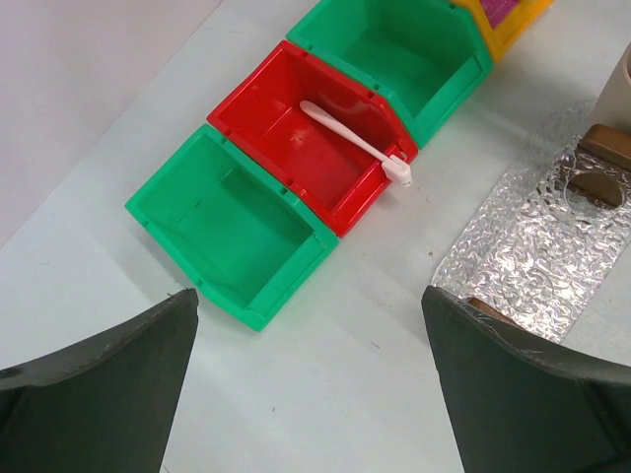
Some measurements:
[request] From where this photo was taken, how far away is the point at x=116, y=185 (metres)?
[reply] About 0.502 m.
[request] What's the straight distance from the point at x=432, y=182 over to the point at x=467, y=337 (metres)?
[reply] About 0.322 m.
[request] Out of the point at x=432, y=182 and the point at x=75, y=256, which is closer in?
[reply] The point at x=432, y=182.
